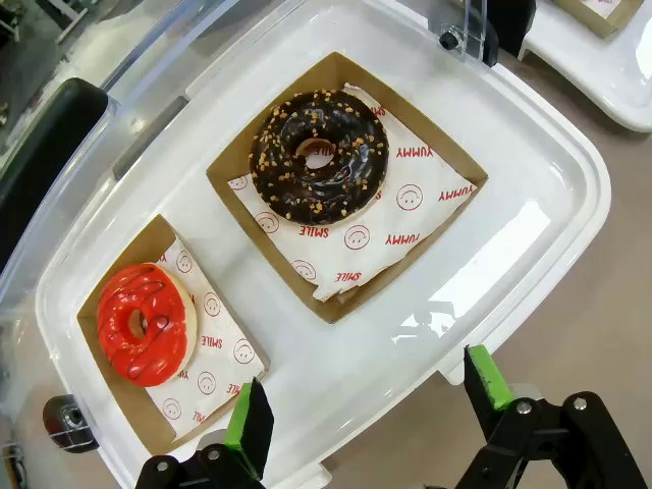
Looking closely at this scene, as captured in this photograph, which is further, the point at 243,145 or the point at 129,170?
the point at 129,170

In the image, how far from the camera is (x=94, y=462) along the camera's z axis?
0.284m

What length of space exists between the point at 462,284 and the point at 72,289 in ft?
1.139

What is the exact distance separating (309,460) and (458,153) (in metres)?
0.220

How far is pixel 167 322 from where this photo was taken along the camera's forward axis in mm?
240

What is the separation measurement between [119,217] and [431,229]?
0.265 metres

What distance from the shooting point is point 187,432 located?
25.6 centimetres

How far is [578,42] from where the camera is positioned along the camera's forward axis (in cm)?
21.9

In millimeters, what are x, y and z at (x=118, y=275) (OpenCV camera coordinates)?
(-159, 20, 254)

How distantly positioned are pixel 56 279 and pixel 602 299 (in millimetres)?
482

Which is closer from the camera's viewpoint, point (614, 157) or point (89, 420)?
point (614, 157)

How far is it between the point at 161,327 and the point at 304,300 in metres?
0.108

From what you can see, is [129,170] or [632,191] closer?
[632,191]

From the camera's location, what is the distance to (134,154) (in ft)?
0.975

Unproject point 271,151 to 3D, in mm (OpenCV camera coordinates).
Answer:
(-34, -63, 230)

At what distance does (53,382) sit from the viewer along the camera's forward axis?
0.308 m

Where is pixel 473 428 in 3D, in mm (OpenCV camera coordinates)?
(100, 121, 215)

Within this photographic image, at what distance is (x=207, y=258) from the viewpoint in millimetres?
269

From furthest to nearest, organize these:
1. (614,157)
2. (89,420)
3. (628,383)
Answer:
(89,420) → (614,157) → (628,383)

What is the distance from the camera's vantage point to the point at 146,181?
0.298 m

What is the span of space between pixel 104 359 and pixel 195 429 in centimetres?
9.5

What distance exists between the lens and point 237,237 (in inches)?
10.46

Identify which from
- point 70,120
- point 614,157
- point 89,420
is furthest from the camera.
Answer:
point 89,420
